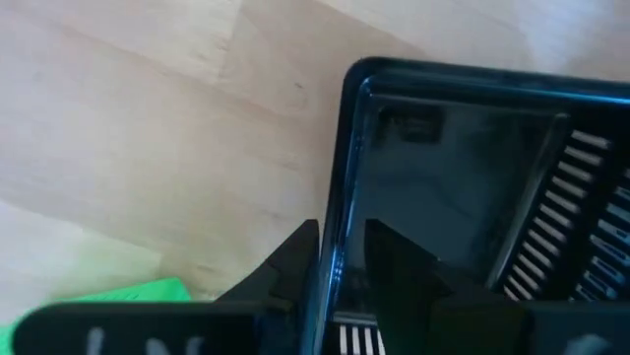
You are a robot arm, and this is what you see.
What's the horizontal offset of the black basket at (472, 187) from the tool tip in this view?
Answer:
right 6.4 centimeters
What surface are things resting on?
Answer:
They are resting on a light wooden surface.
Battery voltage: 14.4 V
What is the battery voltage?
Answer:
The battery voltage is 14.4 V.
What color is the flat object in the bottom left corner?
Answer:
The object in the bottom left corner is bright green.
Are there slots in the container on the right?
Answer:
Yes, the container has rows of slots in it.
